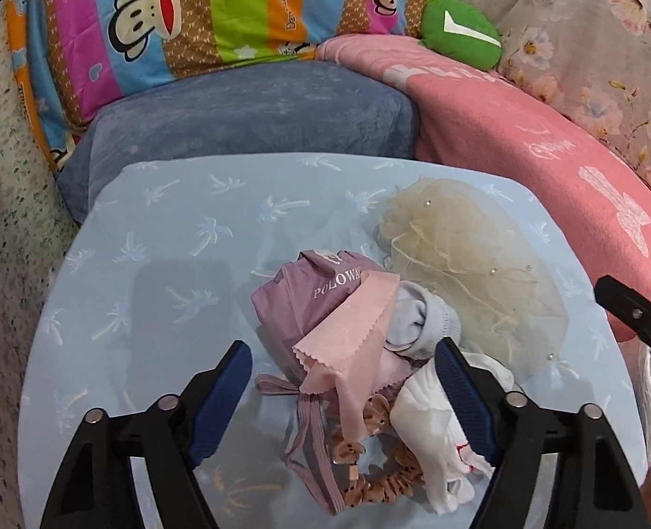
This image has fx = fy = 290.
Input: I'd like the distance from the camera to the spot at pixel <162, 77>.
Output: 54.2 cm
Input: From the camera's point of view, is the spot at pixel <162, 48> or the spot at pixel <251, 222> farther away?
Output: the spot at pixel <162, 48>
Input: Could you estimate how far the spot at pixel <441, 227> is from the camera?
Output: 21.7 cm
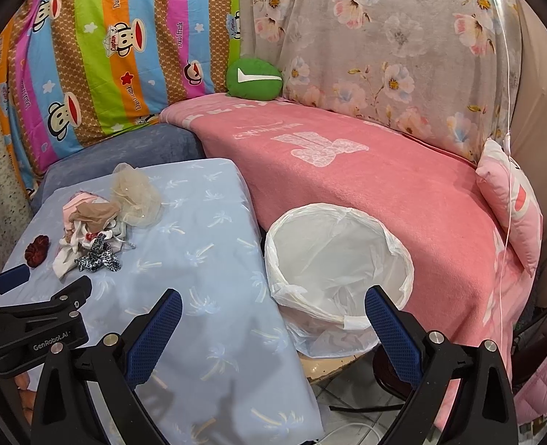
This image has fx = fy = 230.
Input: I'd like the distance from the camera to the spot at pixel <237, 187>.
Output: 50.7 cm
Input: From the camera's point of view, is the spot at pixel <271, 64> or the spot at pixel <345, 410> farther away?
Output: the spot at pixel <271, 64>
Input: Could you estimate how far the spot at pixel <217, 230> is from the camera?
Output: 38.9 cm
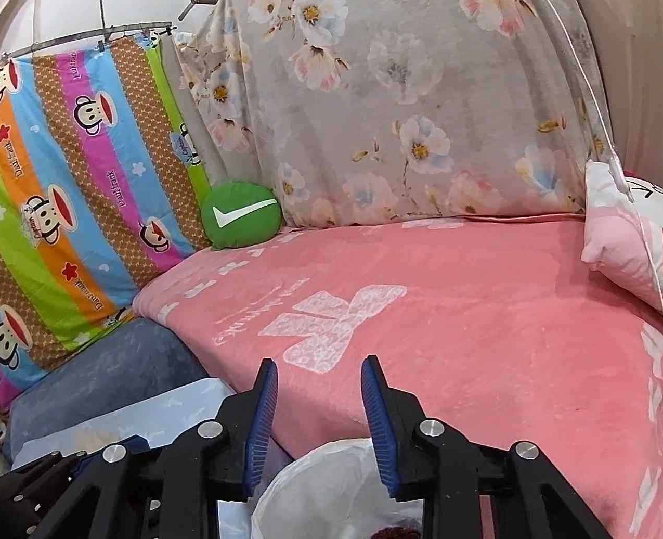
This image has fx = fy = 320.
Input: I'd like the distance from the camera to the spot at pixel <338, 534>.
Output: 38.8 cm
Input: From the camera's point of view, is the spot at pixel <367, 467> or the spot at pixel <257, 255> farther away?
Output: the spot at pixel <257, 255>
Input: Could you estimate how far the spot at pixel <576, 230> is from the camera?
Output: 61.4 cm
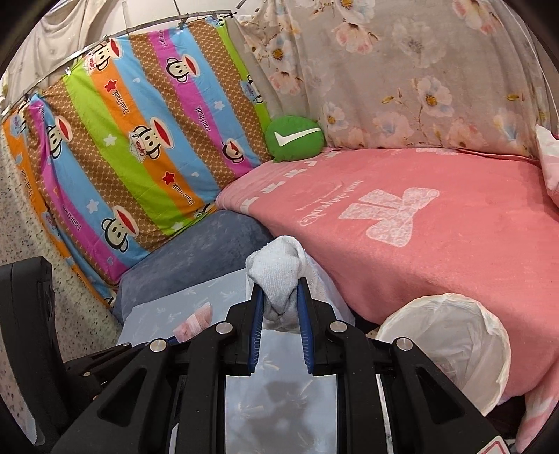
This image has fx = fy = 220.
Input: I'd like the distance from the camera to the spot at pixel <441, 117>.
Output: 58.8 cm
Input: From the camera's point of view, is the spot at pixel <249, 343> or the spot at pixel <316, 156> farther away?
Output: the spot at pixel <316, 156>
Input: Could you estimate how far the spot at pixel <383, 213> is from the camera?
Output: 50.8 cm
